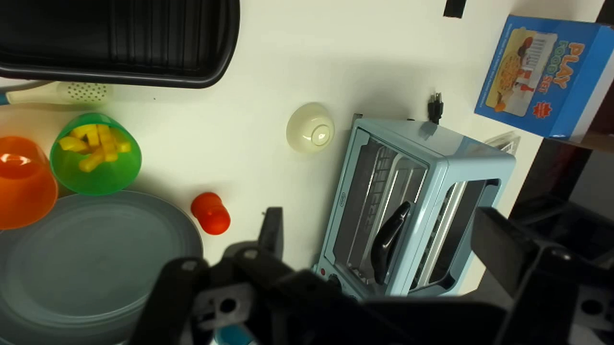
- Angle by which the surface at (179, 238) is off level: 33 degrees
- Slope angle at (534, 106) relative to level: 87 degrees
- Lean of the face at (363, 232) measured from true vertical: 16 degrees
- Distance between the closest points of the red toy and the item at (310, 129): 13.2 centimetres
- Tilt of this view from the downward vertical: 41 degrees
